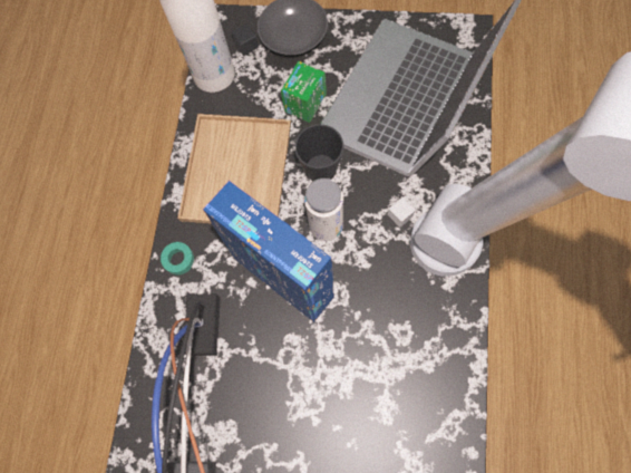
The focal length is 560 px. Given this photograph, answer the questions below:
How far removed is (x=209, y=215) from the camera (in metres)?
0.807

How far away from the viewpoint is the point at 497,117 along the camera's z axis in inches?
75.06

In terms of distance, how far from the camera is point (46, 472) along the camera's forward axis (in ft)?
5.245

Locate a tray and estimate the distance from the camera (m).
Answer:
(235, 160), 1.100 m

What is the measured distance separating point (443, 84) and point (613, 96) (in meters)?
0.643

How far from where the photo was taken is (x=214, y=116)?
1.120 m

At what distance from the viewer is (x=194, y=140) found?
1.105 metres

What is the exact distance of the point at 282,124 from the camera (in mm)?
1121

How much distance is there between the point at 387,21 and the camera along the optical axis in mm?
1178

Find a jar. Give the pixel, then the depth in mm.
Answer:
(324, 209), 899 mm

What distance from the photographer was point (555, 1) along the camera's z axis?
2.047 meters

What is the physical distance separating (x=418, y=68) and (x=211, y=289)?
1.973 ft

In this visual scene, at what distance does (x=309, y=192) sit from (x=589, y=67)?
1.493 m

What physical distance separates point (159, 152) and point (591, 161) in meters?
1.630

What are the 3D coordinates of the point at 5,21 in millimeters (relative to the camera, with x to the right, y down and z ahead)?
(-1212, -837, 2151)

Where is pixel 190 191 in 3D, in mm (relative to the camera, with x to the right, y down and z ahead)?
(-246, -88, 1083)

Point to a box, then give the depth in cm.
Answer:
[273, 250], 77.3 cm
